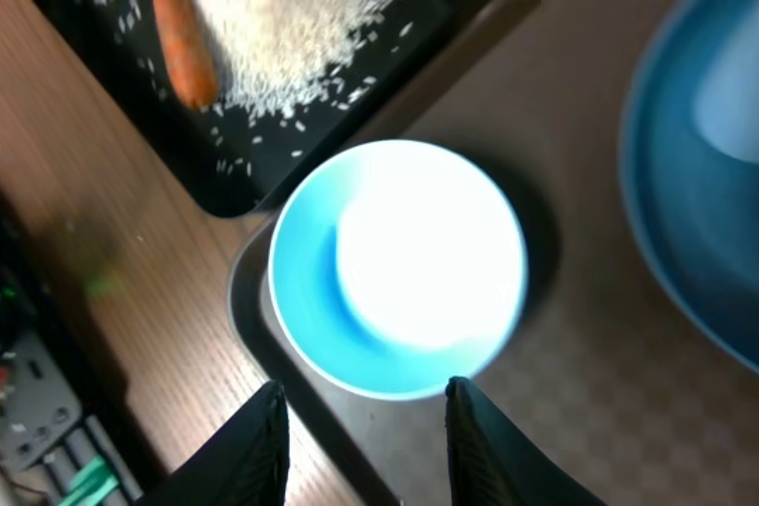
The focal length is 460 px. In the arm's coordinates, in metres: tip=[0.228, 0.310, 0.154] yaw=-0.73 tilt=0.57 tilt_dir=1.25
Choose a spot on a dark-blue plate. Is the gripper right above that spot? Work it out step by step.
Dark-blue plate: pixel (718, 210)
Going straight down, the gripper lands at: (430, 342)
Offset right in the image ≈ 0.139 m
Offset up in the image ≈ 0.068 m
Image right, in the arm's axes = (cos(yaw), sin(yaw)) = (cos(-0.73), sin(-0.73)) = (0.745, -0.667)
Image up, in the arm's axes = (-sin(yaw), cos(yaw)) = (0.667, 0.745)
Move = offset right × image right + offset up × image up = 0.139 × (0.745, -0.667) + 0.068 × (0.667, 0.745) = (0.149, -0.042) m
Target = tip + move = (0.228, 0.310) + (0.149, -0.042) = (0.377, 0.268) m
Distance to move = √(0.149² + (-0.042)²) = 0.155 m
Lined up (within 0.02 m)? 0.155 ≥ 0.02, so no
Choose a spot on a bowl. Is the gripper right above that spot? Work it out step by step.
Bowl: pixel (397, 267)
Going straight down, the gripper lands at: (430, 342)
Offset right in the image ≈ -0.018 m
Offset up in the image ≈ 0.041 m
Image right, in the arm's axes = (cos(yaw), sin(yaw)) = (cos(-0.73), sin(-0.73)) = (0.745, -0.667)
Image up, in the arm's axes = (-sin(yaw), cos(yaw)) = (0.667, 0.745)
Move = offset right × image right + offset up × image up = -0.018 × (0.745, -0.667) + 0.041 × (0.667, 0.745) = (0.014, 0.043) m
Target = tip + move = (0.228, 0.310) + (0.014, 0.043) = (0.242, 0.353) m
Distance to move = √(0.014² + 0.043²) = 0.045 m
Lined up (within 0.02 m)? 0.045 ≥ 0.02, so no
